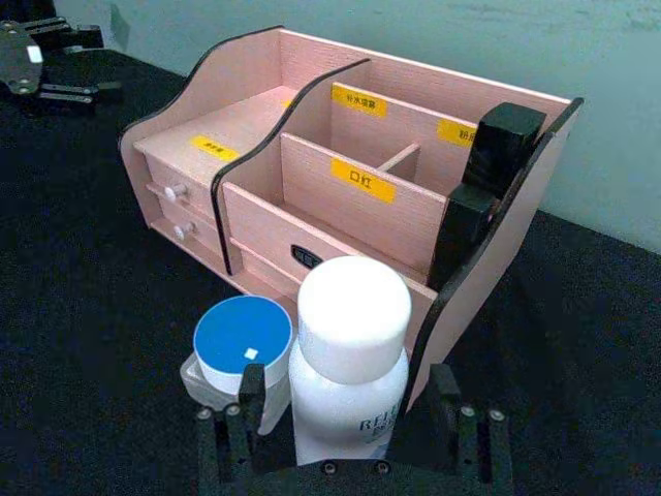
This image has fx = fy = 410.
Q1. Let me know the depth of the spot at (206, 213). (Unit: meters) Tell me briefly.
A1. From the lens, the spot at (206, 213) is about 0.310 meters away.

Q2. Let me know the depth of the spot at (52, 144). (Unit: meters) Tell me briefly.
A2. From the lens, the spot at (52, 144) is about 0.485 meters away.

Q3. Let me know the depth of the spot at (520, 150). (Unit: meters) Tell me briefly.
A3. From the lens, the spot at (520, 150) is about 0.212 meters away.

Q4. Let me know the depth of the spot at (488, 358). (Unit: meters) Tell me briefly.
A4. From the lens, the spot at (488, 358) is about 0.275 meters away.

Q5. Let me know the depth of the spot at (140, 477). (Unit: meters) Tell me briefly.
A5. From the lens, the spot at (140, 477) is about 0.216 meters away.

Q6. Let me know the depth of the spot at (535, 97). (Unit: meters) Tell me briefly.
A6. From the lens, the spot at (535, 97) is about 0.275 meters away.

